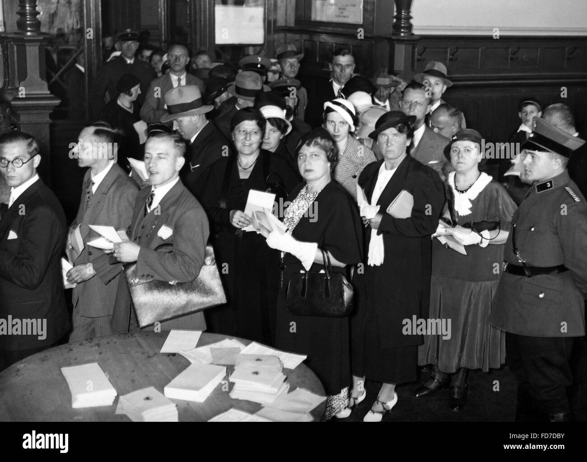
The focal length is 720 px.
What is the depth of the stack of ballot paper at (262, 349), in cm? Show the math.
Edge pixels: (243, 348), (301, 363)
Real span ≈ 25.5 cm
Span in the image = √((301 - 243)² + (363 - 348)²) = 60 px
Distance = focal length × real span / span in the image = 720 × 25.5 / 60 = 306.0 cm
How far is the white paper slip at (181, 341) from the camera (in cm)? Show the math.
Edge pixels: (160, 352), (201, 331)
Real span ≈ 20.5 cm
Span in the image = √((201 - 160)² + (352 - 331)²) = 46 px
Distance = focal length × real span / span in the image = 720 × 20.5 / 46 = 320.9 cm
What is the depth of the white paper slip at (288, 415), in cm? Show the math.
Edge pixels: (256, 412), (313, 420)
Real span ≈ 20.9 cm
Span in the image = √((313 - 256)² + (420 - 412)²) = 58 px
Distance = focal length × real span / span in the image = 720 × 20.9 / 58 = 259.4 cm
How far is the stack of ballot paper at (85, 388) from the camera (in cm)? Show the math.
Edge pixels: (61, 369), (112, 404)
Real span ≈ 23.5 cm
Span in the image = √((112 - 61)² + (404 - 369)²) = 62 px
Distance = focal length × real span / span in the image = 720 × 23.5 / 62 = 272.9 cm
